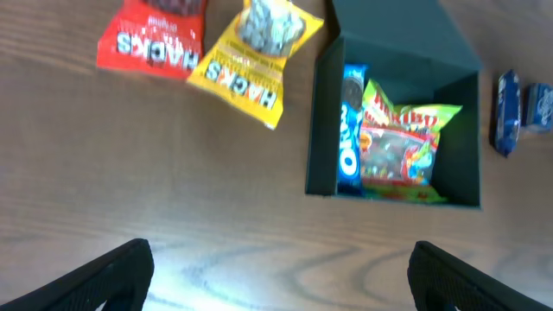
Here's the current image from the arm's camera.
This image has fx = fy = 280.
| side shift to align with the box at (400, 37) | Right: 15.0 centimetres. |
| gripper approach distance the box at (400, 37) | 30.2 centimetres. |
